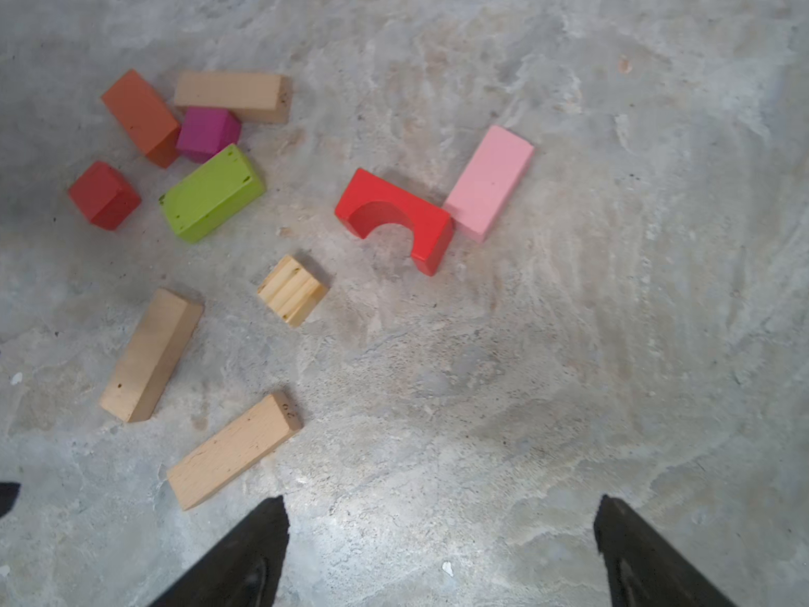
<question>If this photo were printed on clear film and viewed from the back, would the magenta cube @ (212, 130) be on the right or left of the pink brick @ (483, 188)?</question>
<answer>Right</answer>
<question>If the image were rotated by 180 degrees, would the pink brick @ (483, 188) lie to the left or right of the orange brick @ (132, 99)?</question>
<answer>Left</answer>
